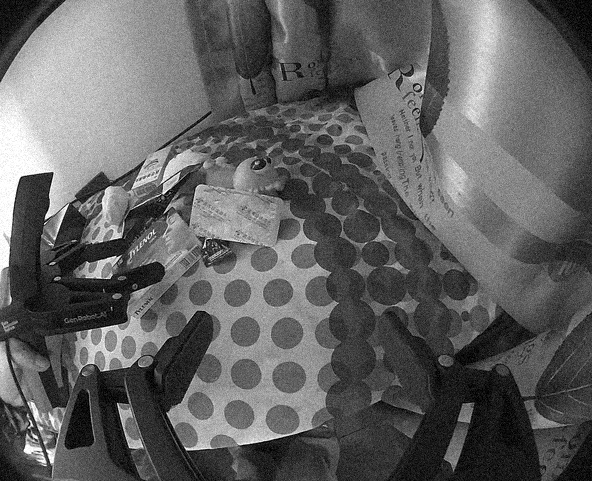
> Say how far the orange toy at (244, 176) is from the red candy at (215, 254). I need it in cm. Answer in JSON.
{"answer_cm": 7.5}
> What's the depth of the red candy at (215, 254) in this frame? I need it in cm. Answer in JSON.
{"answer_cm": 19.6}
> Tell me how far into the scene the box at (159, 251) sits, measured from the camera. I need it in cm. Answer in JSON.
{"answer_cm": 19.2}
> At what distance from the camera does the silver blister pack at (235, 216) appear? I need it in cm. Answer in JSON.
{"answer_cm": 18.9}
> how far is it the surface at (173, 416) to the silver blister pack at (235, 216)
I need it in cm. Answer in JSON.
{"answer_cm": 18.4}
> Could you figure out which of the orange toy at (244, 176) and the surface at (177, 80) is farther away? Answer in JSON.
{"answer": "surface at (177, 80)"}
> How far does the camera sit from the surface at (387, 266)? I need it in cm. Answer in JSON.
{"answer_cm": 17.8}
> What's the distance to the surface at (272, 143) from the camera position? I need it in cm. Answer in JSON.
{"answer_cm": 28.3}
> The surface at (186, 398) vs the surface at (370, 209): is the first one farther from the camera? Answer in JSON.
{"answer": false}
